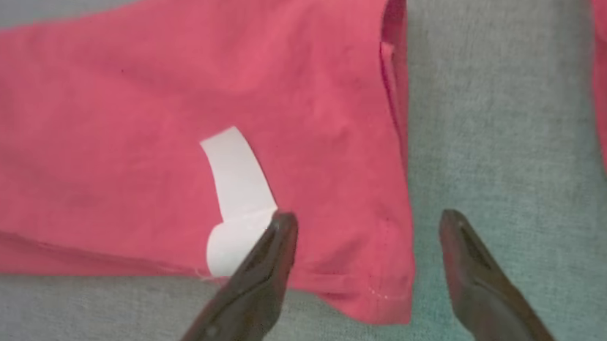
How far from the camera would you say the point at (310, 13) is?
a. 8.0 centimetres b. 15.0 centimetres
b
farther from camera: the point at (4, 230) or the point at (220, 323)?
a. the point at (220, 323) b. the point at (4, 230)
b
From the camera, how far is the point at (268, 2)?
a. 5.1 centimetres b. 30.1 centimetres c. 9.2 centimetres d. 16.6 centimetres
d
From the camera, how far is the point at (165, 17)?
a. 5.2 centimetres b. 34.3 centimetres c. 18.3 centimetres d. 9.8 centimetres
c
